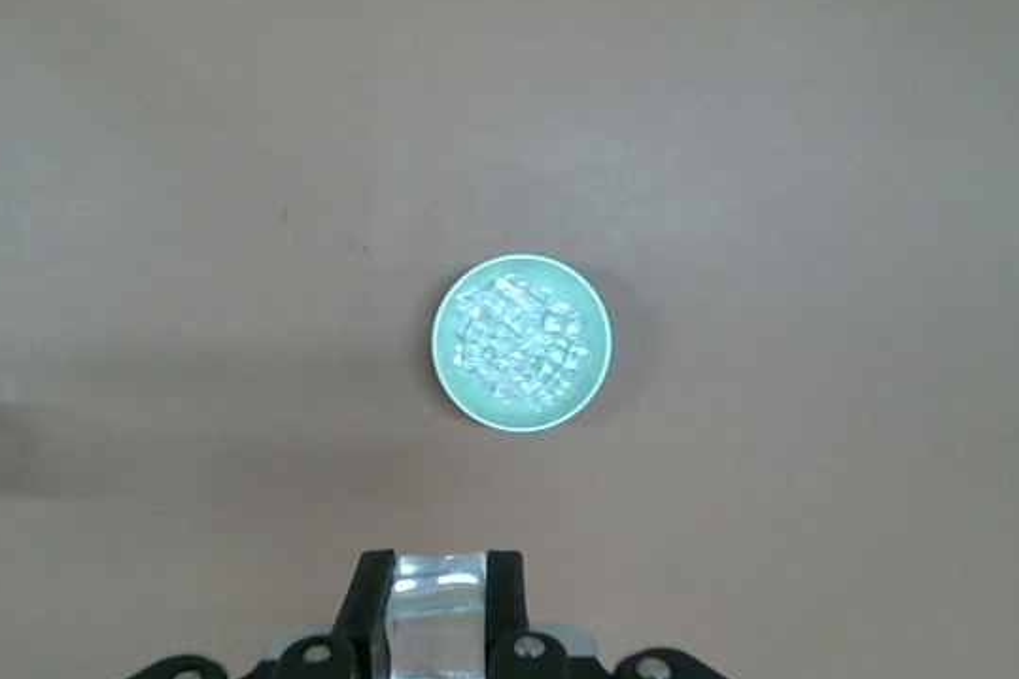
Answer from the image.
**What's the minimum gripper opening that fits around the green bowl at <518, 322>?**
Around 13.8 centimetres across.

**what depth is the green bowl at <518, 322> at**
Estimated at 58.1 centimetres.

